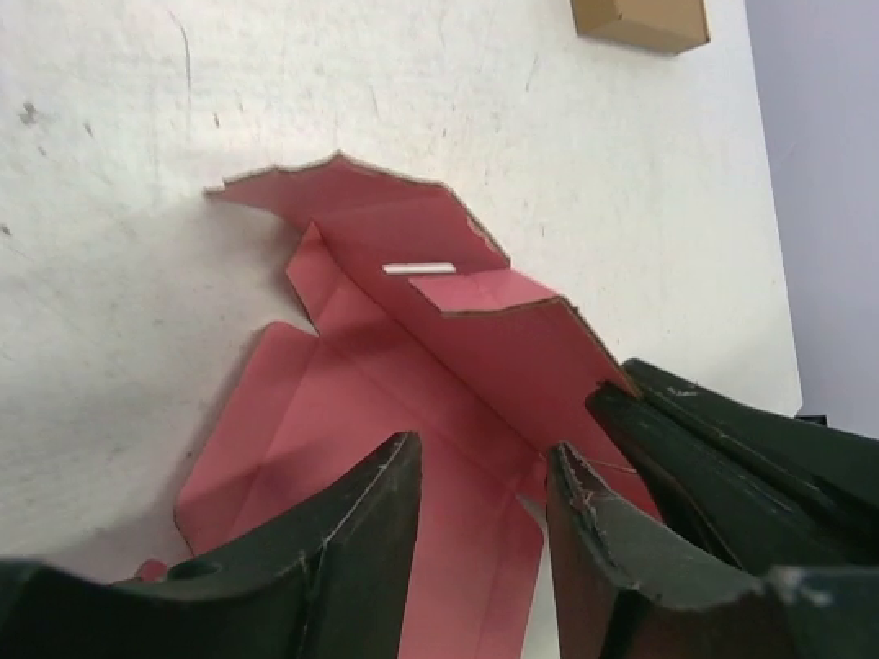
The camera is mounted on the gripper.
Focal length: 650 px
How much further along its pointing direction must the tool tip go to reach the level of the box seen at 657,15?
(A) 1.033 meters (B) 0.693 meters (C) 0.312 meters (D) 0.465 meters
(C)
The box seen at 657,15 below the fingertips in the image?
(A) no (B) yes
(A)
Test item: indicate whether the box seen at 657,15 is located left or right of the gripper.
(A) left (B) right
(B)
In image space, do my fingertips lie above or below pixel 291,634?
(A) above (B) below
(A)
